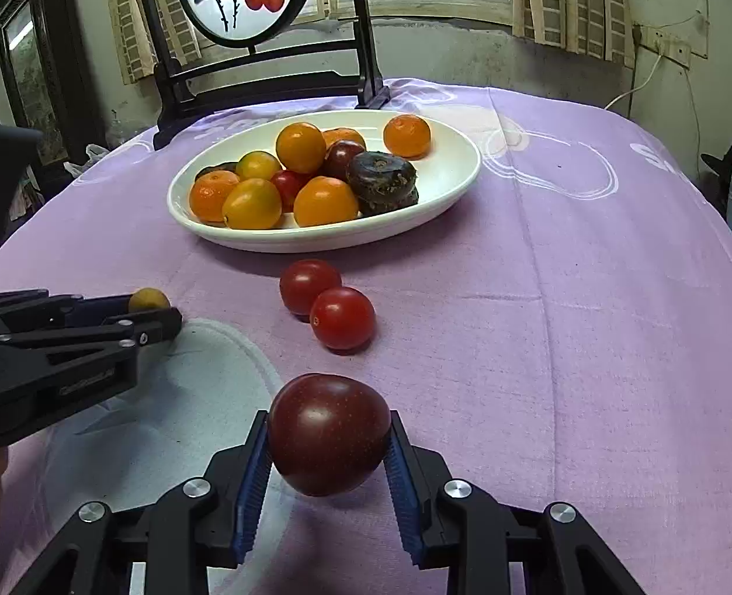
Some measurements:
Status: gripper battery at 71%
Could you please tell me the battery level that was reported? It is 71%.
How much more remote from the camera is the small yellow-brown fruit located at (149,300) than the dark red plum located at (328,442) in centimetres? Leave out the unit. 9.6
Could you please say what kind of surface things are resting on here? They are on a table covered with a light purple cloth.
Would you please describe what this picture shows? A black gripper holds a round, dark red fruit in front of two smaller red fruits and a plate of assorted fruit, with another gripper at the left holding a small yellowish-brown object.
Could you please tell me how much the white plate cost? Sorry, the photo can't show that.
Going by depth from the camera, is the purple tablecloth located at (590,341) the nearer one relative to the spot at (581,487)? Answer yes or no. no
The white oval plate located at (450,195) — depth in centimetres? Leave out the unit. 20.6
